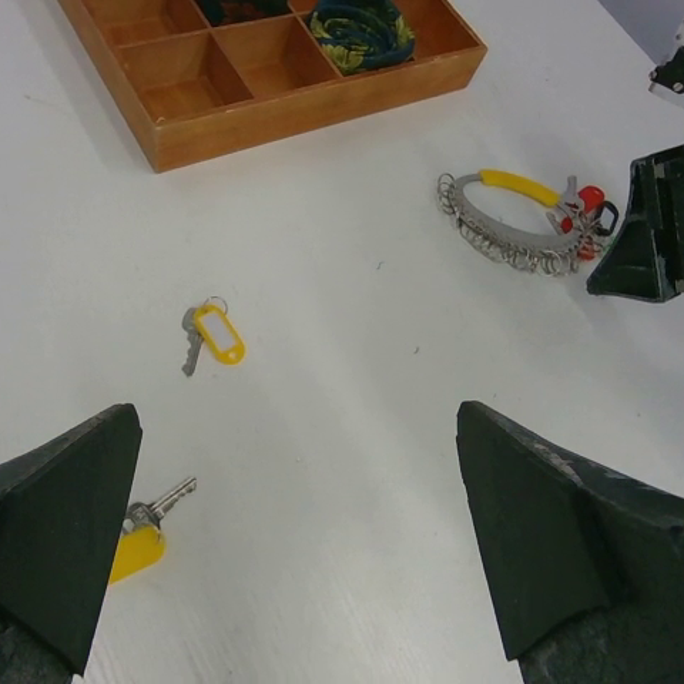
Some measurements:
> In the camera image, with column numbers increasing leftward, does the yellow-tagged key at (224, 341) have a smaller or larger column number than the gripper?
larger
> For someone facing the lens head-on, which arm, right or left, could reach the wooden compartment tray at (201, 91) without crossing their body?
right
